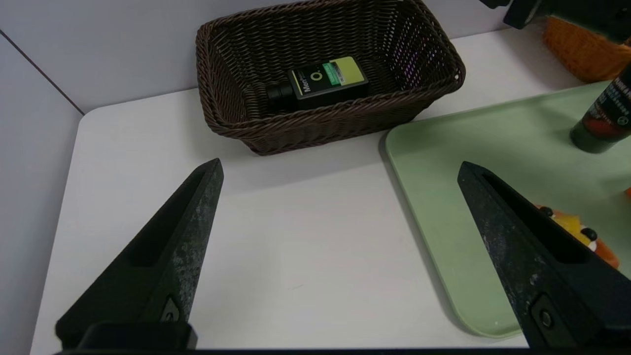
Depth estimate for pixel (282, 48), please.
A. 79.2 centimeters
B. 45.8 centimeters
B
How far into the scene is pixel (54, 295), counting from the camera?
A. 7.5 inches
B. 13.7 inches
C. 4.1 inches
B
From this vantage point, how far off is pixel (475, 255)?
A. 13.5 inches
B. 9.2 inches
A
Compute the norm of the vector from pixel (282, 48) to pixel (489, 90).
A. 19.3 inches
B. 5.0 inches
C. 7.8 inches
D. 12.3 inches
D
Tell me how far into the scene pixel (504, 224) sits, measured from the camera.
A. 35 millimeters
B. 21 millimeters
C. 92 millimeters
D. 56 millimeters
C
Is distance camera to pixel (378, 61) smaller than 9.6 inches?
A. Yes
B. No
B
